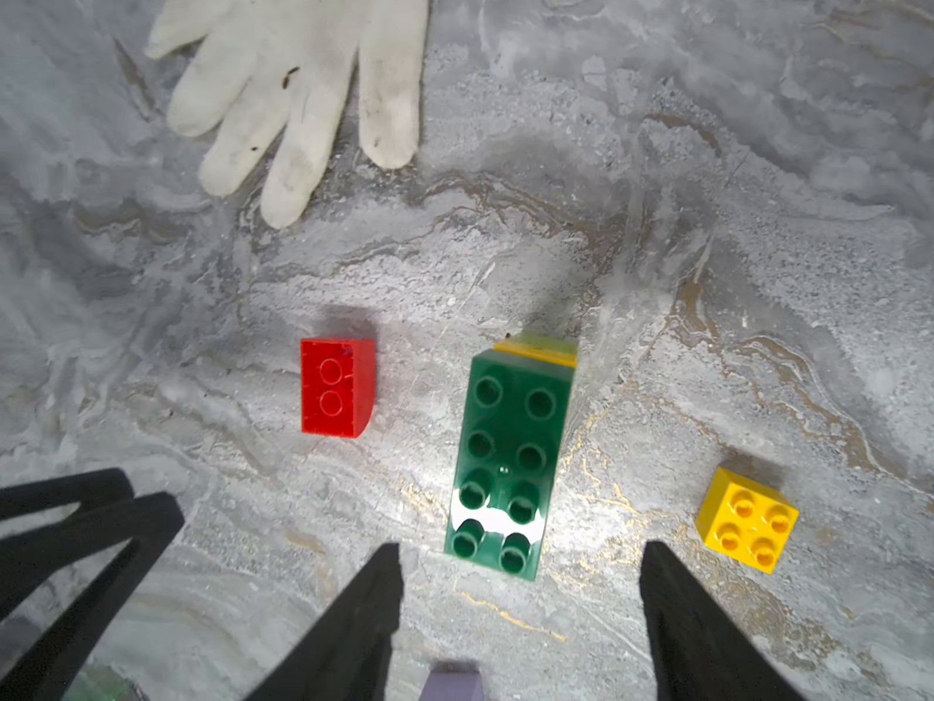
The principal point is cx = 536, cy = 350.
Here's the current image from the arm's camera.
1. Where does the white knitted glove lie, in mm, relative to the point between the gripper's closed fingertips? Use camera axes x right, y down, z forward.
(-127, -181, 122)
